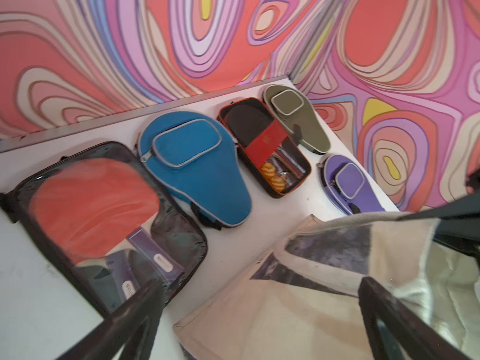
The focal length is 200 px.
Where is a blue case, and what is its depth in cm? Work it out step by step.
Position in the image: (194, 165)
Endpoints: (157, 117), (249, 214)
Span in pixels = √((249 - 157)² + (214 - 117)²) = 134 px
Actual span ≈ 28.6 cm
Distance from the camera = focal length · actual span / span in pixels = 200 · 28.6 / 134 = 42.7 cm
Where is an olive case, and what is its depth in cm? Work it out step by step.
Position in the image: (297, 118)
Endpoints: (272, 84), (328, 151)
Span in pixels = √((328 - 272)² + (151 - 84)²) = 87 px
Actual span ≈ 29.3 cm
Distance from the camera = focal length · actual span / span in pixels = 200 · 29.3 / 87 = 67.4 cm
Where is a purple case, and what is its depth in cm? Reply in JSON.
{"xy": [350, 187], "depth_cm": 61.6}
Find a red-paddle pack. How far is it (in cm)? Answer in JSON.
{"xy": [101, 218], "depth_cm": 32.4}
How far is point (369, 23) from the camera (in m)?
0.626
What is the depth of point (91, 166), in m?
0.351
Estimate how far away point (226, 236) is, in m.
0.421
